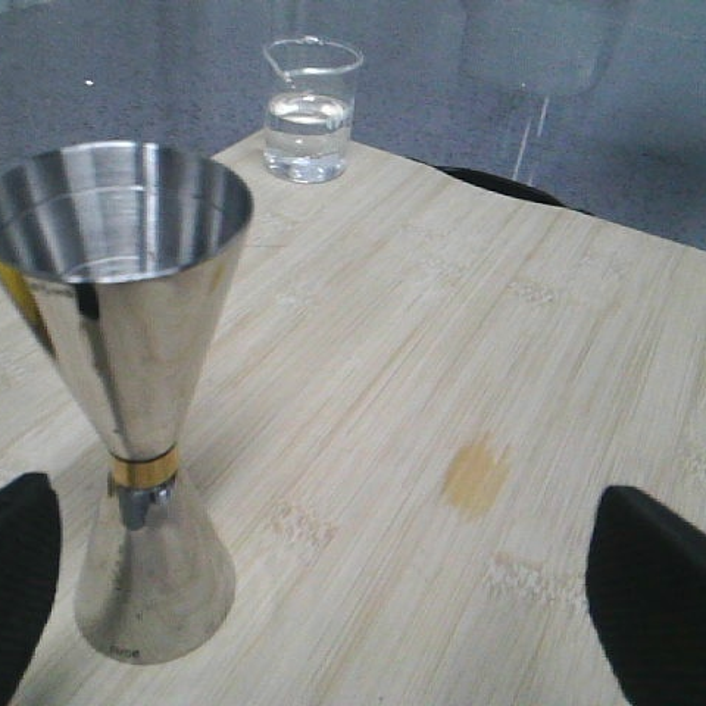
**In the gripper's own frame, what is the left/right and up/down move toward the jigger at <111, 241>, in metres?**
Left: 0.04 metres, up: 0.04 metres

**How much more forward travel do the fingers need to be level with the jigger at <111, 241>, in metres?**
0.04 metres

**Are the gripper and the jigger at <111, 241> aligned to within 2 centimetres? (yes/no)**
No

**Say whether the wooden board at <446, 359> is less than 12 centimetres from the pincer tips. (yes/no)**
No

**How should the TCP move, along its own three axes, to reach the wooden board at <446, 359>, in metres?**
Right: 0.05 metres, down: 0.04 metres, forward: 0.16 metres

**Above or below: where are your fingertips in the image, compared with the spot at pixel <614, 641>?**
Above

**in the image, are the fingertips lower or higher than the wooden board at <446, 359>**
Lower

